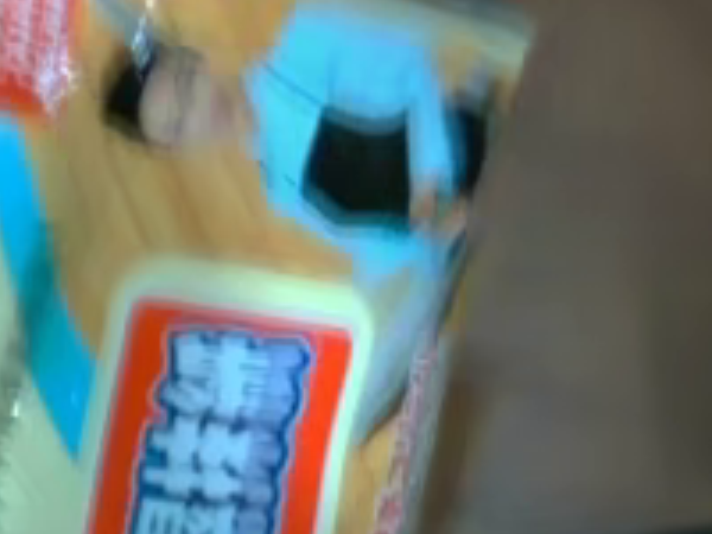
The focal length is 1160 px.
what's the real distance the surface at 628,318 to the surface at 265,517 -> Straight line: 14.3cm.
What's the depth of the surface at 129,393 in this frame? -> Roughly 20.0cm.
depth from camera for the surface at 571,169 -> I'd estimate 30.9cm.
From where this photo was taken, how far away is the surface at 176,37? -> Somewhere near 20.1cm.
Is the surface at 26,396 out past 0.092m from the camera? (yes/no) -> Yes.
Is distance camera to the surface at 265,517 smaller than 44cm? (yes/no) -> Yes.
